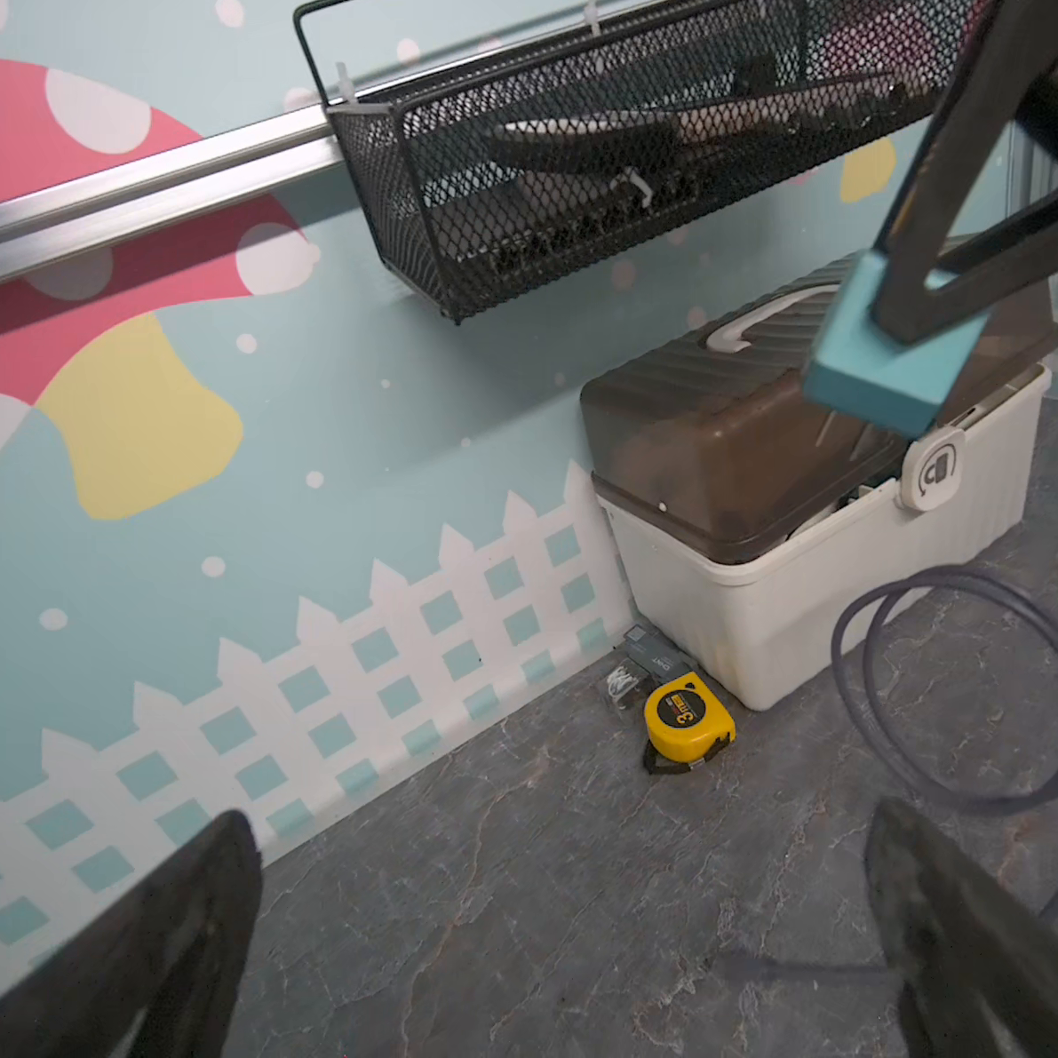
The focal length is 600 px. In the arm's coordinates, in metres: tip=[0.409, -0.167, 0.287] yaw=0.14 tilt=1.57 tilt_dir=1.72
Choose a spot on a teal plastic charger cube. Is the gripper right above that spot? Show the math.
Teal plastic charger cube: pixel (886, 382)
Going straight down, the gripper lands: below the picture
Offset right in the picture ~ 0.110 m
Offset up in the picture ~ 0.122 m
Picture right, in the arm's axes = (cos(yaw), sin(yaw)) = (cos(0.14), sin(0.14)) = (0.990, 0.140)
Picture up, in the arm's axes = (-sin(yaw), cos(yaw)) = (-0.140, 0.990)
Move = offset right * picture right + offset up * picture up = 0.110 * (0.990, 0.140) + 0.122 * (-0.140, 0.990) = (0.092, 0.136) m
New position = tip + move = (0.409, -0.167) + (0.092, 0.136) = (0.501, -0.031) m
Distance to move = sqrt(0.092**2 + 0.136**2) = 0.164 m
Lined up (within 0.02 m)? 0.164 >= 0.02, so no
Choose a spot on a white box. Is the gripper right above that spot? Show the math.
White box: pixel (751, 616)
Going straight down, the gripper lands: below the picture
Offset right in the picture ~ 0.081 m
Offset up in the picture ~ 0.252 m
Picture right, in the arm's axes = (cos(yaw), sin(yaw)) = (cos(0.14), sin(0.14)) = (0.990, 0.140)
Picture up, in the arm's axes = (-sin(yaw), cos(yaw)) = (-0.140, 0.990)
Move = offset right * picture right + offset up * picture up = 0.081 * (0.990, 0.140) + 0.252 * (-0.140, 0.990) = (0.045, 0.261) m
New position = tip + move = (0.409, -0.167) + (0.045, 0.261) = (0.454, 0.094) m
Distance to move = sqrt(0.045**2 + 0.261**2) = 0.265 m
Lined up (within 0.02 m)? 0.265 >= 0.02, so no
